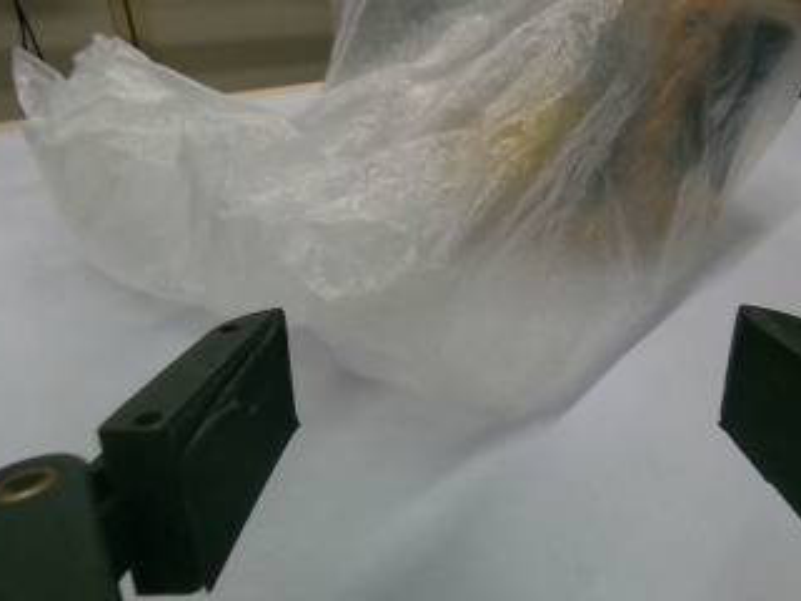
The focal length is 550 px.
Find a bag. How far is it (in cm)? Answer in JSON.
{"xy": [426, 211], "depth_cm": 15.3}
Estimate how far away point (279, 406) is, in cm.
8.9
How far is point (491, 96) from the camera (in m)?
0.17
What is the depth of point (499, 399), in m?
0.20
